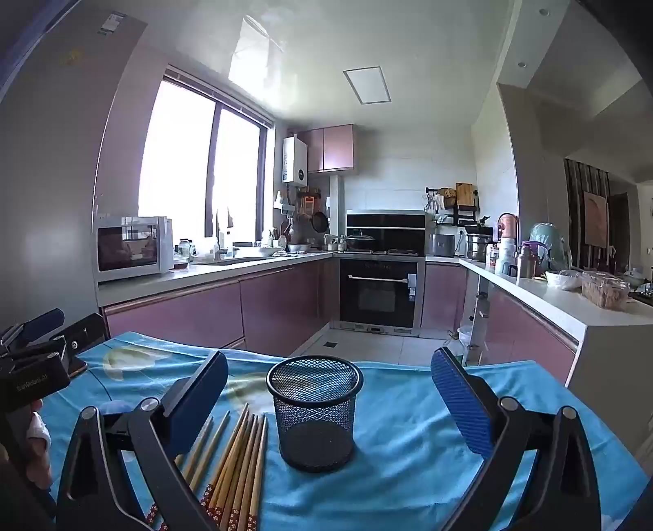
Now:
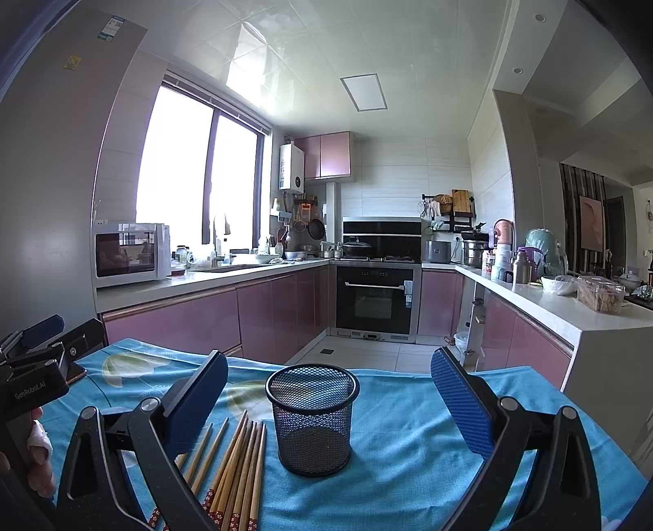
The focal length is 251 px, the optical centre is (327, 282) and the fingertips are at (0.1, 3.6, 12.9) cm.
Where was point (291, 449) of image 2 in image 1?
[293, 444]
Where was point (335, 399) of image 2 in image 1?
[338, 392]
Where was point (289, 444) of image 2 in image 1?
[291, 438]
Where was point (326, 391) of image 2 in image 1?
[329, 384]
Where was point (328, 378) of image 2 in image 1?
[331, 370]
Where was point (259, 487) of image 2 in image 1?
[259, 483]
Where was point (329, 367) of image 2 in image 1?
[333, 358]
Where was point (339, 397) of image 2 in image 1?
[342, 390]
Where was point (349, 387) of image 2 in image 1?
[353, 379]
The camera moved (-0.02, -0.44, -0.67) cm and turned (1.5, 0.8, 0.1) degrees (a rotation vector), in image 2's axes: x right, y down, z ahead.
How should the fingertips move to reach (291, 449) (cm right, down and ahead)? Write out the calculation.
In image 1: (293, 444)
Lens distortion: too large to triangulate
Estimated depth ≈ 20.3 cm
Right of the camera ≈ -3.5 cm
Down from the camera ≈ 16.3 cm
Offset = (right, down, depth) − fingertips = (-3.5, 16.3, 20.3) − (0.1, 3.6, 12.9) = (-3.6, 12.7, 7.4) cm
Between the fingers? no
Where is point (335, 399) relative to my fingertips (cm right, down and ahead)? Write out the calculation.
In image 1: (338, 392)
Lens distortion: small
Without the rotation = (338, 392) rotated by (-1.5, -0.8, -0.1) degrees = (335, 400)
Disparity in y = 400 − 399 = 1 px, too small to triangulate
Estimated depth ≈ 23.5 cm
Right of the camera ≈ 0.8 cm
Down from the camera ≈ 11.8 cm
Offset = (right, down, depth) − fingertips = (0.8, 11.8, 23.5) − (0.1, 3.6, 12.9) = (0.7, 8.2, 10.6) cm
Between the fingers? no
